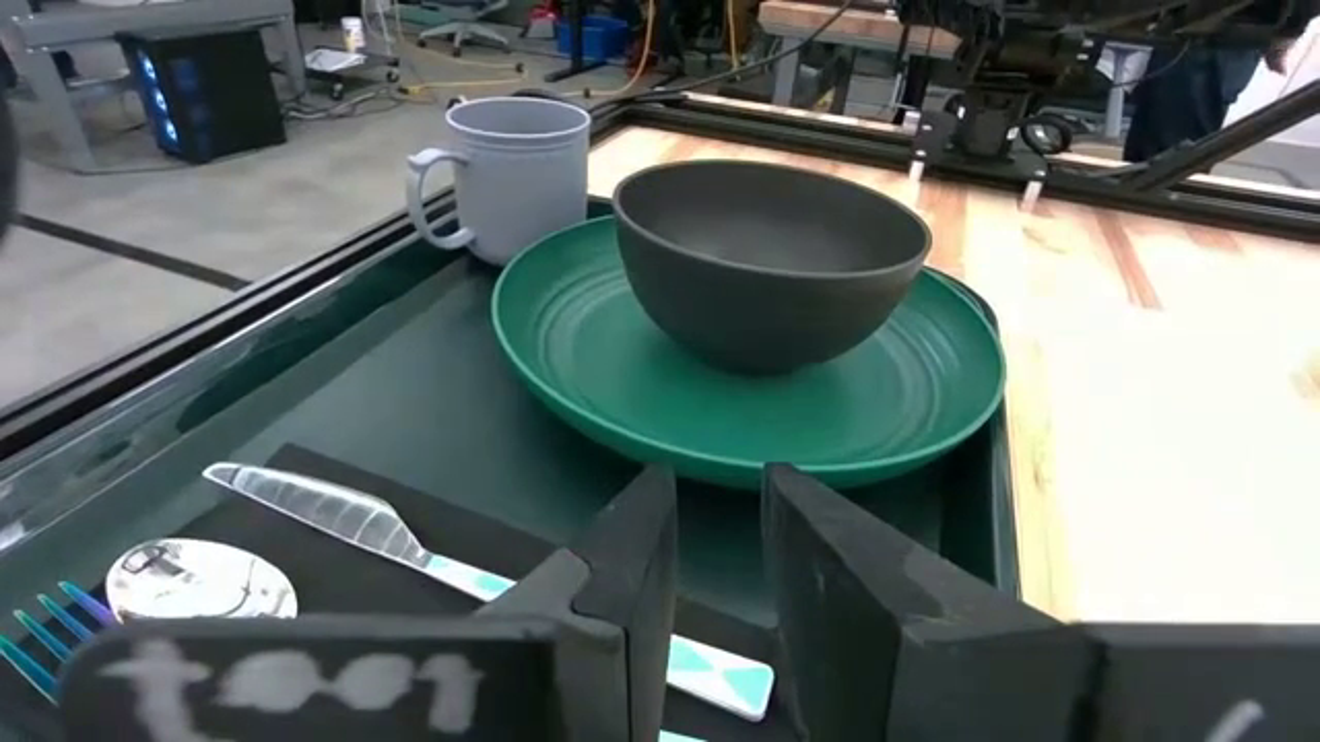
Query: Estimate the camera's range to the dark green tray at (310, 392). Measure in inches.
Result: 12.7 in, roughly.
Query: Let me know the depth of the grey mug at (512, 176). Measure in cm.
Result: I'd say 39.9 cm.
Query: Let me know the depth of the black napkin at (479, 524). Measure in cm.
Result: 25.7 cm, roughly.
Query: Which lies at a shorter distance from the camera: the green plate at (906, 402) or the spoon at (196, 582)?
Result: Closer: the spoon
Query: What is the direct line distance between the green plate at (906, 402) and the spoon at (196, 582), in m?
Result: Close to 0.301 m.
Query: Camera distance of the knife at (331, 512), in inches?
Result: Looks like 9.9 in.
